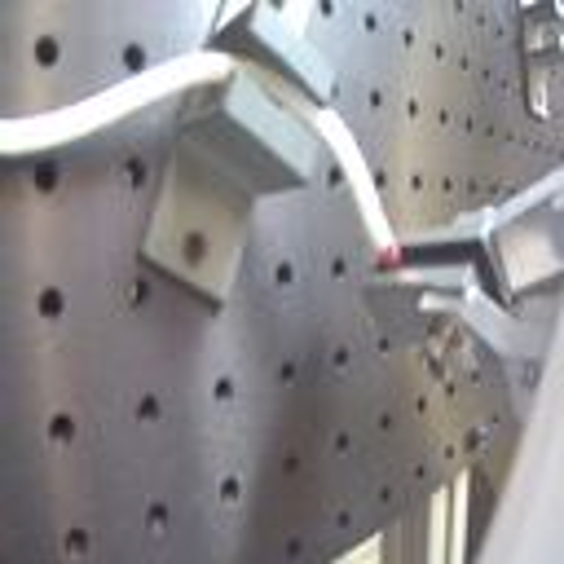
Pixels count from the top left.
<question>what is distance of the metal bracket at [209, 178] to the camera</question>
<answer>0.13 m</answer>
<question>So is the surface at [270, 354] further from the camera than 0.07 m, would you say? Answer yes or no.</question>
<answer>Yes</answer>
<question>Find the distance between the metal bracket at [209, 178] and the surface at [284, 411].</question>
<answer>0.06 m</answer>
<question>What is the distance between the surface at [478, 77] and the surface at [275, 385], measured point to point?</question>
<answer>0.18 m</answer>
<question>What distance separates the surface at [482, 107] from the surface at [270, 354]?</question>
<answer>0.17 m</answer>
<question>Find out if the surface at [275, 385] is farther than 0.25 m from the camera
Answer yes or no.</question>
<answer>No</answer>
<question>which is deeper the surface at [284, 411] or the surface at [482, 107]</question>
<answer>The surface at [482, 107]</answer>
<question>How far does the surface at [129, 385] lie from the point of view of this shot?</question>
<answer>0.12 m</answer>
